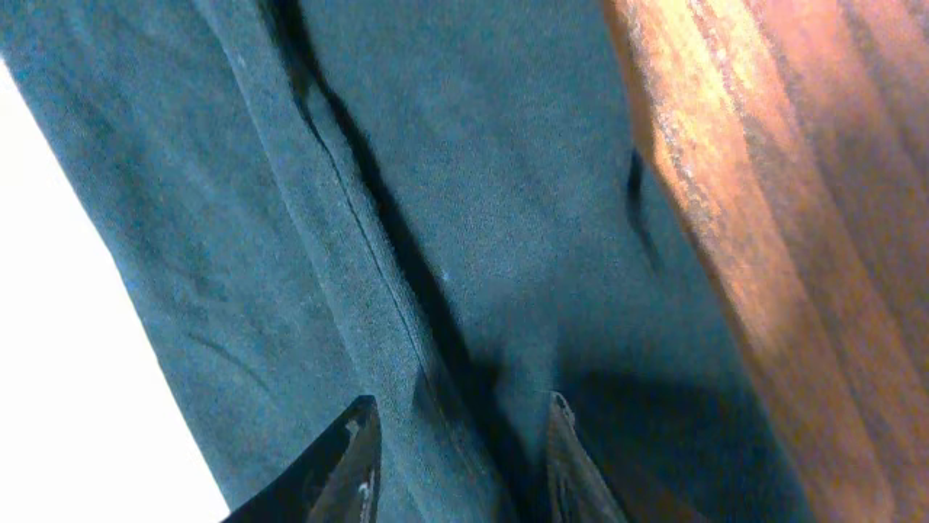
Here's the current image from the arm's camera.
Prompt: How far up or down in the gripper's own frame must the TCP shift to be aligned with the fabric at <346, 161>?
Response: up by 4.5 centimeters

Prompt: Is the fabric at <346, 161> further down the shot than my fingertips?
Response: no

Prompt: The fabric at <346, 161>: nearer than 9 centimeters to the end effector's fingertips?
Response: yes

